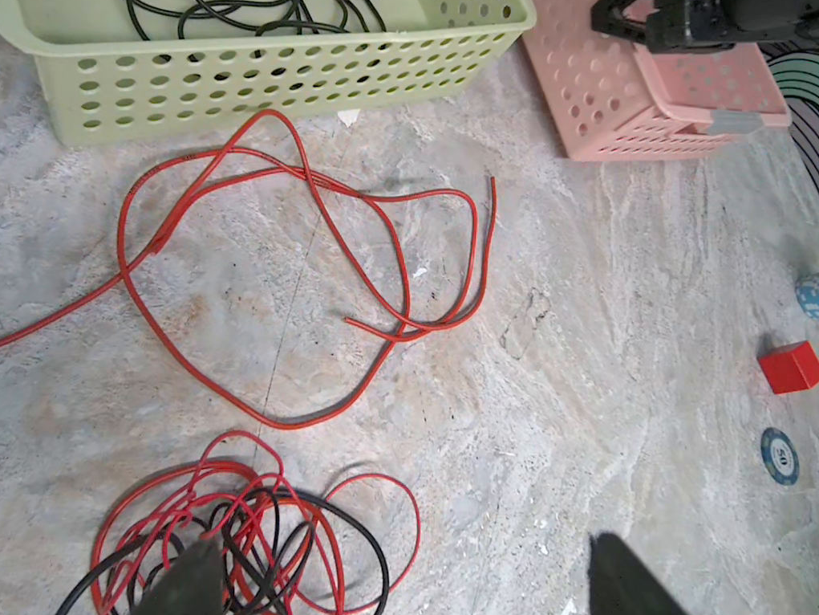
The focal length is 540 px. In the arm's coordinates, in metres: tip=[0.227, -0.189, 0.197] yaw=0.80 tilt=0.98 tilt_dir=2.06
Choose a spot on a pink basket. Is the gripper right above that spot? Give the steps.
Pink basket: at (636, 106)
Spot straight below the gripper: (234, 534)
Error right in the picture: about 0.224 m
Error up in the picture: about 0.247 m
Picture right, in the arm's axes = (cos(yaw), sin(yaw)) = (cos(0.80), sin(0.80)) = (0.697, 0.717)
Picture up, in the arm's axes = (-sin(yaw), cos(yaw)) = (-0.717, 0.697)
Move = error right * picture right + error up * picture up = 0.224 * (0.697, 0.717) + 0.247 * (-0.717, 0.697) = (-0.021, 0.333) m
Goal = tip + move = (0.227, -0.189) + (-0.021, 0.333) = (0.206, 0.144) m
Length of the move = sqrt((-0.021)^2 + 0.333^2) = 0.334 m
Lined up (within 0.02 m)? 0.334 >= 0.02, so no
